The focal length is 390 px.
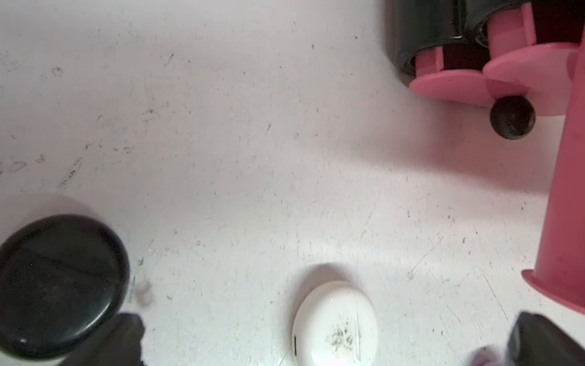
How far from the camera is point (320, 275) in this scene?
0.761ft

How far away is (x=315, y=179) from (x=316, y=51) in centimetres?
7.6

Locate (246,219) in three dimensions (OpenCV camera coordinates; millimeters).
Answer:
(-23, 16, 215)

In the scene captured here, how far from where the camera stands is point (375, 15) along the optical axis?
262 mm

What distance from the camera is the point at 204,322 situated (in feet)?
0.670

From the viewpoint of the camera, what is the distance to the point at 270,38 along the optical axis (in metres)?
0.226

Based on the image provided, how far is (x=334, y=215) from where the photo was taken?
23.8cm

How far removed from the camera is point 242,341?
0.212 meters

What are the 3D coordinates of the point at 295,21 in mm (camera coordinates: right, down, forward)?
(2, -94, 234)

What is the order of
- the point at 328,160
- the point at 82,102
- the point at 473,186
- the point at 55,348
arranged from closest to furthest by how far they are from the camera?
1. the point at 55,348
2. the point at 82,102
3. the point at 328,160
4. the point at 473,186

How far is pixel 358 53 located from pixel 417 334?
173 millimetres

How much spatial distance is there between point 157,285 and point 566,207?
0.590 ft

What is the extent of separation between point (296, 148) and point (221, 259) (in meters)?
0.069

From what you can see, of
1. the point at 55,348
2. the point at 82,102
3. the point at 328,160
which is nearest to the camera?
the point at 55,348

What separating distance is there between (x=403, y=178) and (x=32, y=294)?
202mm

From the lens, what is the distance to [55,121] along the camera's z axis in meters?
0.181

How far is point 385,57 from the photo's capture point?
0.263m

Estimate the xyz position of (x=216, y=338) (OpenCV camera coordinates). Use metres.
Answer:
(-0.035, 0.068, 0.207)

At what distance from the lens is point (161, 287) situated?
19.7cm

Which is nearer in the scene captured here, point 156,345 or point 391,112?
point 156,345

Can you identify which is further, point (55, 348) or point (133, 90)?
point (133, 90)

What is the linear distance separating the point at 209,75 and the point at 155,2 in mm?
44
